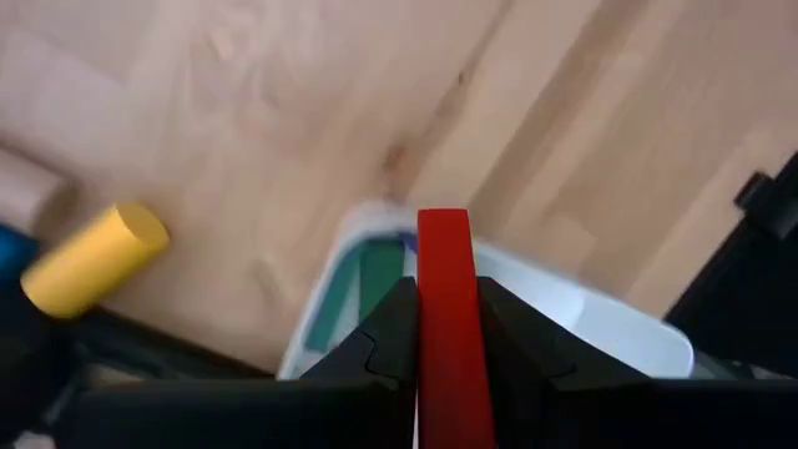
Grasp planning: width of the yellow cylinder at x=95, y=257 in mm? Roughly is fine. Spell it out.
thirty-three millimetres

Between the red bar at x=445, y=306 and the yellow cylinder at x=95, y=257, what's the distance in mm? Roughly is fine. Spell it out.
one hundred eighty-eight millimetres

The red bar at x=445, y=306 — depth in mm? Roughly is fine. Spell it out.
ninety-two millimetres

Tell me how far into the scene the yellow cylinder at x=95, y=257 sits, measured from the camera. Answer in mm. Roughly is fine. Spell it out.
one hundred ninety-three millimetres

